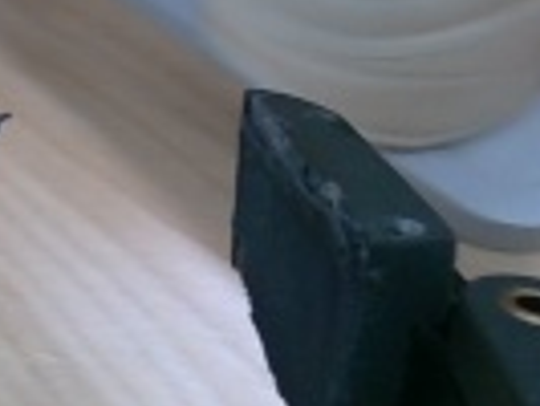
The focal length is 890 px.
The distance between the lens and the spot at pixel <164, 306> is twenty-one centimetres.
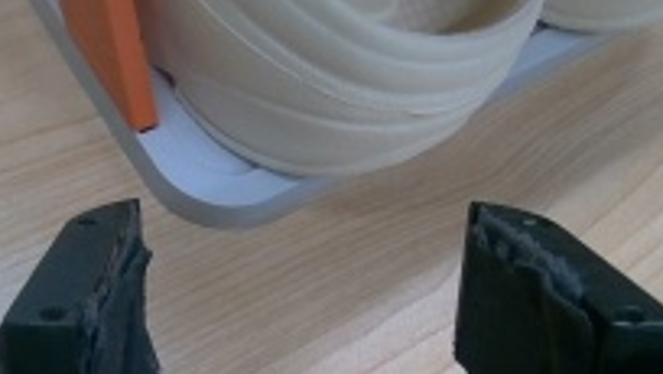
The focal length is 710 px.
The distance between the lens and the spot at pixel <95, 167> is eighteen centimetres.
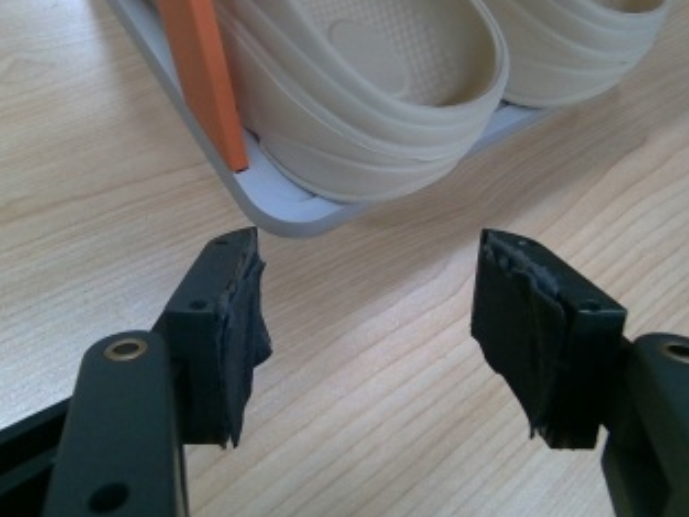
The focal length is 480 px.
The distance between the lens and the spot at pixel <536, 454> is eighteen centimetres.
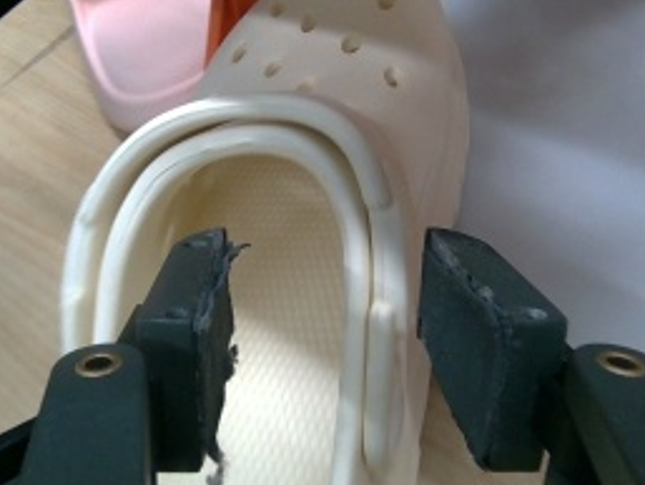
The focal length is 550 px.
The distance between the lens and the spot at pixel <372, 56> is seventeen centimetres.
